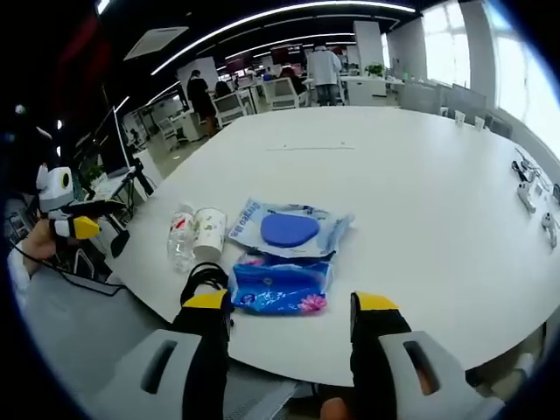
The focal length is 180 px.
Estimate, in the real 3D scene, the distance from the disc pack at pixel [289, 229] to the wipes packet at pixel [280, 284]. Round it. Answer in a sentence. Measured in 3D, the distance from the disc pack at pixel [289, 229] to the wipes packet at pixel [280, 284] is 4 inches.
which is nearer, point [362, 96] or point [135, 229]
Answer in a sentence. Point [362, 96] and point [135, 229] differ in depth, and the closer of them is point [135, 229].
Check whether the disc pack at pixel [289, 229] lies at a greater depth than point [262, 199]. Answer yes or no. No
Depth estimate for the cup at pixel [210, 232], please. Round it. Answer in a sentence. The photo places the cup at pixel [210, 232] at a depth of 12 inches.
